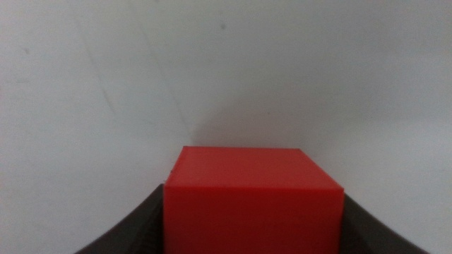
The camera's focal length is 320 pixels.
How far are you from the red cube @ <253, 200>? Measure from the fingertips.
It measures 0.024 m.
